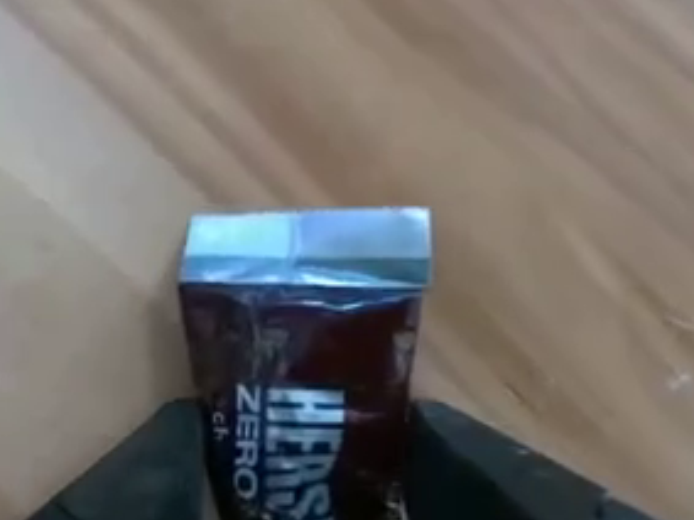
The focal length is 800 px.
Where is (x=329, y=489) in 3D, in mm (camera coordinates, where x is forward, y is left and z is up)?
(99, 2, -29)

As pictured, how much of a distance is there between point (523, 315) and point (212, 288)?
4.2 centimetres

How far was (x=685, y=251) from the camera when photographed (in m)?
0.111

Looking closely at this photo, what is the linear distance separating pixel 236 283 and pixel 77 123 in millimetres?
31

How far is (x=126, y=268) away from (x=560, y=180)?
58mm

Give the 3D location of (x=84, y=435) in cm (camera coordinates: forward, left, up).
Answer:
(10.7, 3.7, -2.5)

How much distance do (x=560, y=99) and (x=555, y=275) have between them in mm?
23

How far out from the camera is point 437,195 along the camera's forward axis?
4.24 inches

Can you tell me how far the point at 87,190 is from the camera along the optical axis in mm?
104

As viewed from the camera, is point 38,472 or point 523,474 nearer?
point 523,474

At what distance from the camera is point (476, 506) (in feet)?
0.270

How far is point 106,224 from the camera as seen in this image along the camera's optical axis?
0.105 m

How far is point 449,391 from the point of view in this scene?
11.0cm

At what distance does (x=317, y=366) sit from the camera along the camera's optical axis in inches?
3.84

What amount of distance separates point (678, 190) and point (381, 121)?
39 millimetres

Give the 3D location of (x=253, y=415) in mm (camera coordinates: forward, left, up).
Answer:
(98, 12, -19)

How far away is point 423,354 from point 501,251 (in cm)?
1.7

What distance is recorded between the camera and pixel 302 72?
0.344 ft

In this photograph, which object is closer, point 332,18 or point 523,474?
point 523,474

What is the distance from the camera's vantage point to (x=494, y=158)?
0.108 meters

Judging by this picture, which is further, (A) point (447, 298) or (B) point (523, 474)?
(A) point (447, 298)
